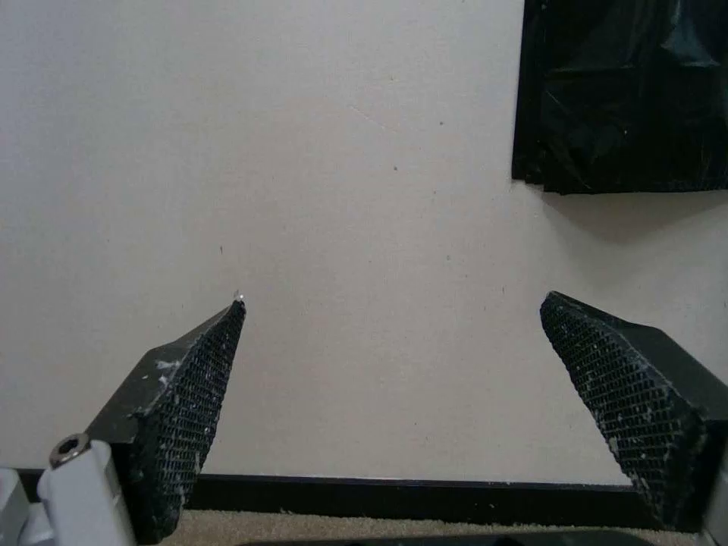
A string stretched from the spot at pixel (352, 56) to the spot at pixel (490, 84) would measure 18.0 cm.
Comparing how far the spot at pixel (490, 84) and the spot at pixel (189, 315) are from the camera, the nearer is the spot at pixel (490, 84).
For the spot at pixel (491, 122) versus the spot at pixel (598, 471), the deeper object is the spot at pixel (598, 471).
